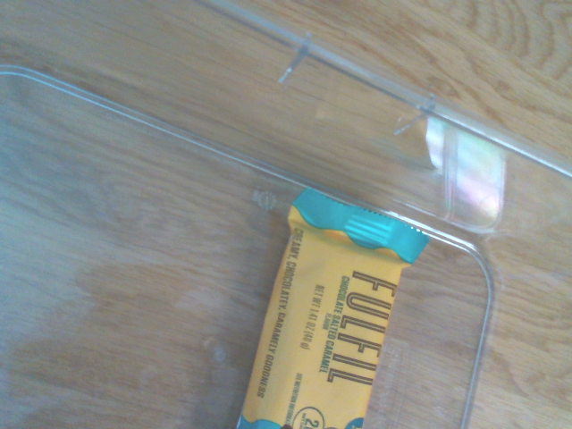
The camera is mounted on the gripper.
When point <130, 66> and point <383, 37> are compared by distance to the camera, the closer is point <130, 66>.
